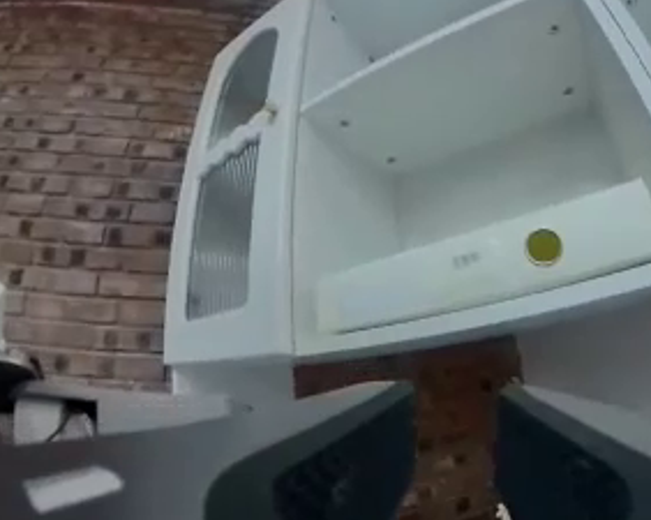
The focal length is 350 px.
Give me the depth of the spot at (492, 253). Answer in cm. Answer in JSON. Answer: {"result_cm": 24.0}
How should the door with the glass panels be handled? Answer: Gently, by its knob, without pressing the glass.
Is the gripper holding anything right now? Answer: No, its jaws look open and empty.
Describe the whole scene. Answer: A white cabinet stands in front of a brick-patterned wall, with a glass-paneled door on the left and open shelf space beside it. A long white piece with a round yellow-green spot lies along the front of the open compartment. The dark jaws of a gripper reach in from the bottom of the view.
